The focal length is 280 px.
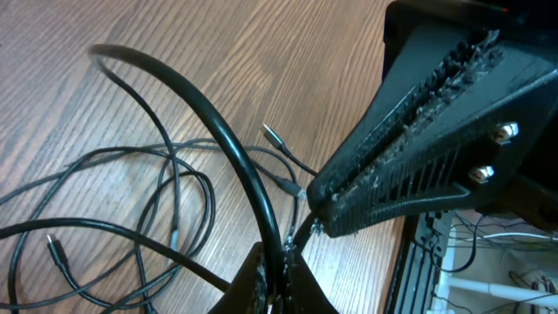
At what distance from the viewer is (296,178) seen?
383mm

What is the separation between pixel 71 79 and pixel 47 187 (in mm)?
114

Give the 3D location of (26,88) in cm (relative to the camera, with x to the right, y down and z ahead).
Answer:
(-25.3, -6.9, 28.0)

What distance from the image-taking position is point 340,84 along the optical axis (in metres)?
0.452

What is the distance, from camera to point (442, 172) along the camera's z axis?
3.93 inches

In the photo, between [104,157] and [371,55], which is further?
[371,55]

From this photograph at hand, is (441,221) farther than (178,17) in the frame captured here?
Yes

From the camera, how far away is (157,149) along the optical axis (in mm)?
319

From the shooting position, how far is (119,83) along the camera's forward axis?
31.7 centimetres

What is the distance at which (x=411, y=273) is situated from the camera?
0.414 m

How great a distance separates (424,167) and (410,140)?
14mm

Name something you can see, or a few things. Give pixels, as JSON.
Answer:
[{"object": "thicker black cord", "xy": [218, 131]}]

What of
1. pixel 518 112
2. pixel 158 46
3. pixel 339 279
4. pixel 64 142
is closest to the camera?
pixel 518 112

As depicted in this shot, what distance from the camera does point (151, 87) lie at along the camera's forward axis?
0.331 meters

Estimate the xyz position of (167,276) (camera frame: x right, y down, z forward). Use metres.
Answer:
(-0.118, 0.125, 0.297)

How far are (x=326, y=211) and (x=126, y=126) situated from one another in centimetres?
29.3

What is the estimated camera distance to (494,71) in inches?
3.21

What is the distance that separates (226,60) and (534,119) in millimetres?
348
